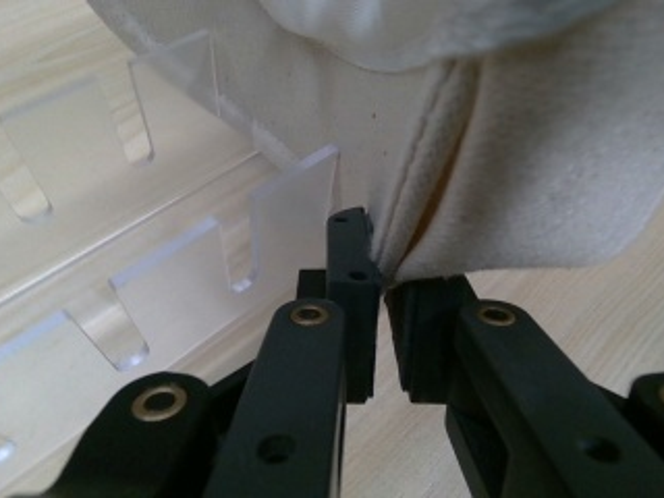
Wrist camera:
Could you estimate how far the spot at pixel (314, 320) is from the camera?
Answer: Approximately 7.7 cm.
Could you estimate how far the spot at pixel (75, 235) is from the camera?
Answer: Approximately 17.3 cm.
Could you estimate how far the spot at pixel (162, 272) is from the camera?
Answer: Approximately 11.3 cm.
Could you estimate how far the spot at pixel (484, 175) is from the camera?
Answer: Approximately 7.0 cm.
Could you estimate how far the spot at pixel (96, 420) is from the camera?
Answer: Approximately 5.8 cm.
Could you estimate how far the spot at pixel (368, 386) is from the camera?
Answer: Approximately 8.7 cm.
